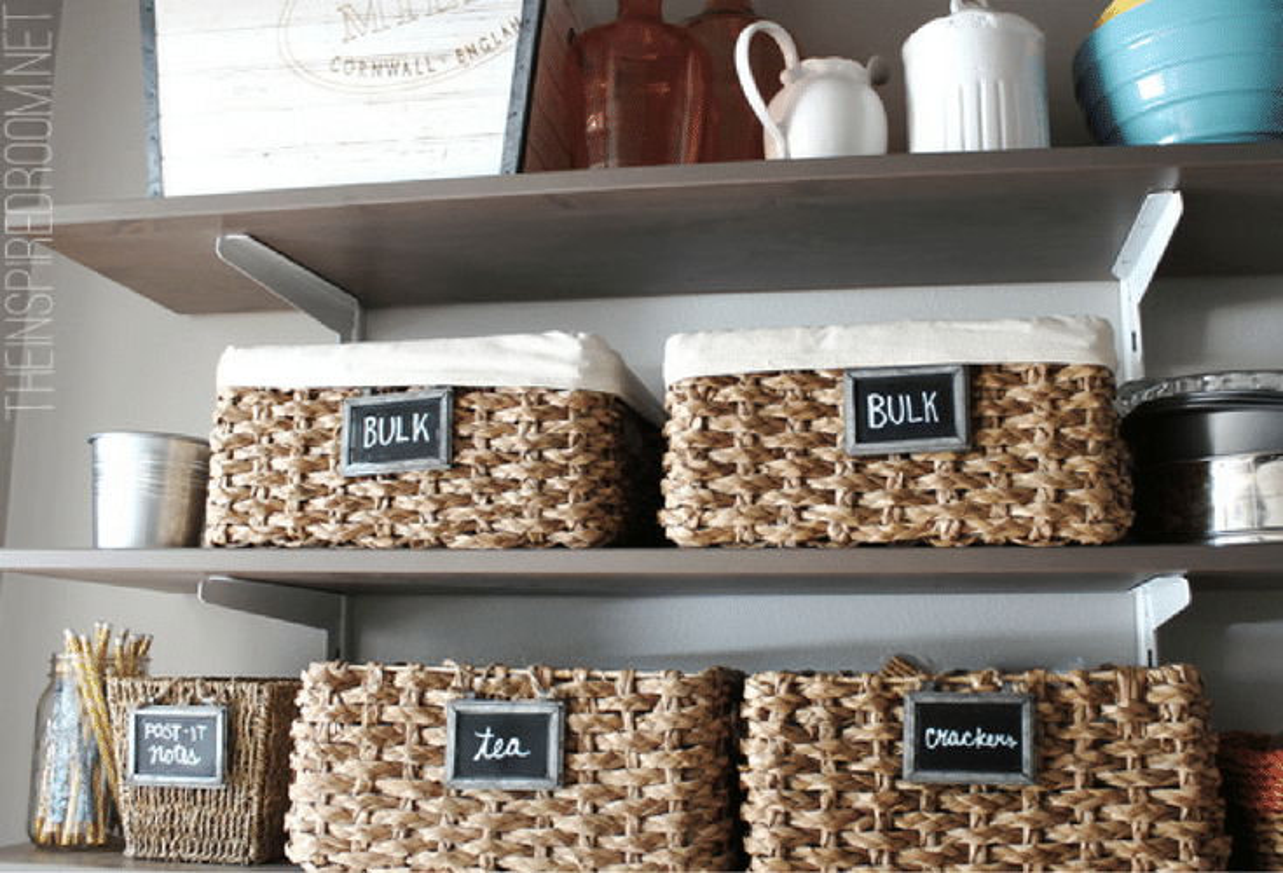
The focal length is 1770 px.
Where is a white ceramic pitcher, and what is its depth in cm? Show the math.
Position in the image: (816, 102)
Edges: (735, 56), (885, 142)
Span in the image = sqrt((885 - 735)**2 + (142 - 56)**2) = 173 px
Physical span ~ 14.7 cm
Distance from the camera = focal length * physical span / span in the image = 1770 * 14.7 / 173 = 150.4 cm
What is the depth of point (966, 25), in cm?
148.8
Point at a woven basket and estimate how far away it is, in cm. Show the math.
Position in the image: (912, 498)
Edges: (667, 467), (1121, 463)
Span in the image = sqrt((1121 - 667)**2 + (467 - 463)**2) = 454 px
Physical span ~ 35.3 cm
Distance from the camera = focal length * physical span / span in the image = 1770 * 35.3 / 454 = 137.6 cm
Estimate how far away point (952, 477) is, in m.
1.371
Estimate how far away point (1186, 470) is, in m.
1.420
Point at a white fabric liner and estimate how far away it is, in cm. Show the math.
Position in the image: (891, 348)
Edges: (664, 355), (1111, 337)
Span in the image = sqrt((1111 - 664)**2 + (355 - 337)**2) = 447 px
Physical span ~ 35.1 cm
Distance from the camera = focal length * physical span / span in the image = 1770 * 35.1 / 447 = 139.0 cm
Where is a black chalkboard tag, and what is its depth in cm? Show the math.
Position in the image: (969, 739)
Edges: (905, 734), (1036, 742)
Span in the image = sqrt((1036 - 905)**2 + (742 - 734)**2) = 131 px
Physical span ~ 10.0 cm
Distance from the camera = focal length * physical span / span in the image = 1770 * 10.0 / 131 = 135.1 cm
